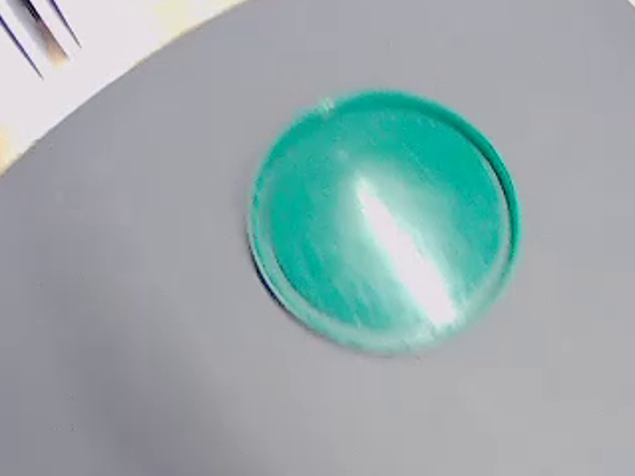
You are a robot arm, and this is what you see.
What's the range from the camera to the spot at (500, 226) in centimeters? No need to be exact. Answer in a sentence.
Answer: Seen from the camera, the spot at (500, 226) lies at a depth of 18 centimetres.
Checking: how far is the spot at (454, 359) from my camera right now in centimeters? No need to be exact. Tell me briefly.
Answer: The camera depth at the spot at (454, 359) is 17 centimetres.
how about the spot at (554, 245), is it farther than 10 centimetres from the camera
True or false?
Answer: True
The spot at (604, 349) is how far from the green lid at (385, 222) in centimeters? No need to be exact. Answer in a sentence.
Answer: From the green lid at (385, 222) to the spot at (604, 349) it is 9 centimetres.
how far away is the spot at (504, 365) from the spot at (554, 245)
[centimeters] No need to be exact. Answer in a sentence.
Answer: The actual distance between the spot at (554, 245) and the spot at (504, 365) is close to 5 centimetres.
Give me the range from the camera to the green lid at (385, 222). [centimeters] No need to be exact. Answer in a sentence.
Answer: The distance between the camera and the green lid at (385, 222) comes out to 18 centimetres.
